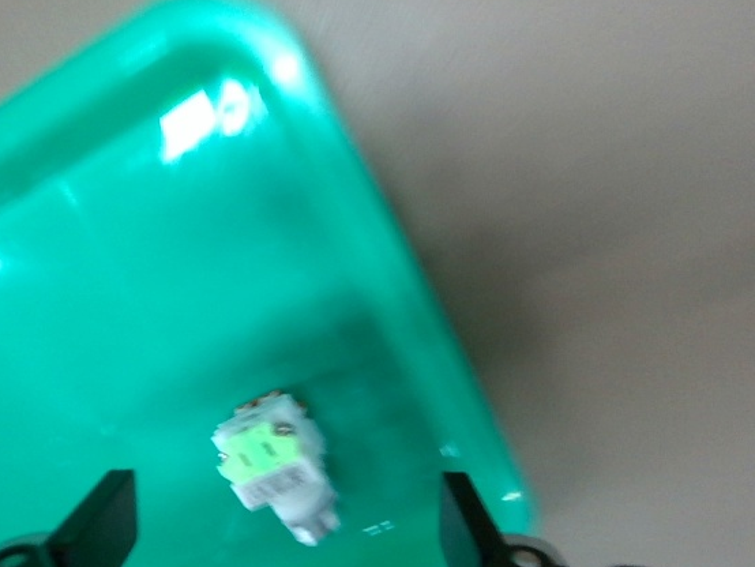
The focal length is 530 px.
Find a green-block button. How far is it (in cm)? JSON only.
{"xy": [274, 465], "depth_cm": 21.6}
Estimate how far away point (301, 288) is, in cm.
22.4
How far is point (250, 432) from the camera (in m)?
0.216
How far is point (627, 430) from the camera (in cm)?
23.7
